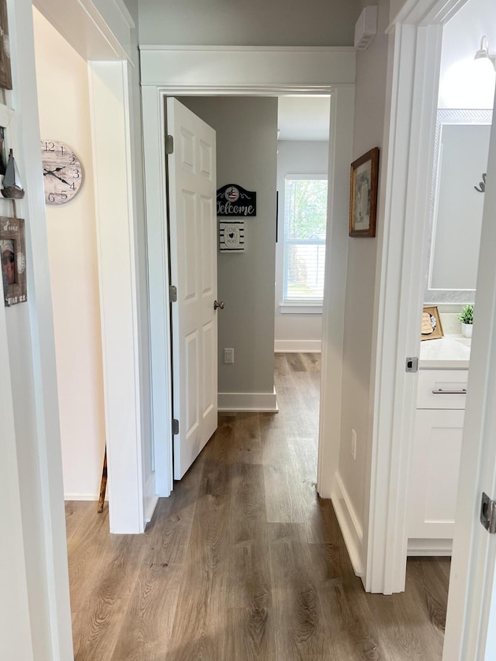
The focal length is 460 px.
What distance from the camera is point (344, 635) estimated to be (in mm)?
1647

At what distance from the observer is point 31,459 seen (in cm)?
104

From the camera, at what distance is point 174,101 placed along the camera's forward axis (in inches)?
90.3

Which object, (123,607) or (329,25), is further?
(329,25)

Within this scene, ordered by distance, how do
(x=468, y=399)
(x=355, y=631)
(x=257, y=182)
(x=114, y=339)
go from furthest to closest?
(x=257, y=182) → (x=114, y=339) → (x=355, y=631) → (x=468, y=399)

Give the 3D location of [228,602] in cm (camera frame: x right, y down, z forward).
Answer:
(-8, 107, 180)

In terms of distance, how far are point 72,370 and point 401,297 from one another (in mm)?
1658

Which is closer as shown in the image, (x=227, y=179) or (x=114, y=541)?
(x=114, y=541)

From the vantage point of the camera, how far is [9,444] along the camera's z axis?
3.05ft

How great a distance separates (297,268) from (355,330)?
153 inches

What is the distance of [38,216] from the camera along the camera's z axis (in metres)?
1.06

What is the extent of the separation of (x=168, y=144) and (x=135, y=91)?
0.29 metres

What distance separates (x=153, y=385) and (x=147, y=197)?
0.96 m

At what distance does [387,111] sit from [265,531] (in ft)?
6.30

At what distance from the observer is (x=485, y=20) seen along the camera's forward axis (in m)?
2.13

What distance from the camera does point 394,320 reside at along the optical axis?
1661 millimetres

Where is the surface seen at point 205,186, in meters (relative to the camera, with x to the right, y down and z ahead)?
(-0.26, -0.90, 2.87)

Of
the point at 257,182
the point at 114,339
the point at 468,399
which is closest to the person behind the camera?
the point at 468,399

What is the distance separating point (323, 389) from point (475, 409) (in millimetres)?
1651

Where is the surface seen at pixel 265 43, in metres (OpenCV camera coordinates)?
(0.08, -1.37, 2.18)

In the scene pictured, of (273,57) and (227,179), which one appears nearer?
(273,57)

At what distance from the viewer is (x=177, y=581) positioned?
1912 millimetres

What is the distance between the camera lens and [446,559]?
2.06 metres
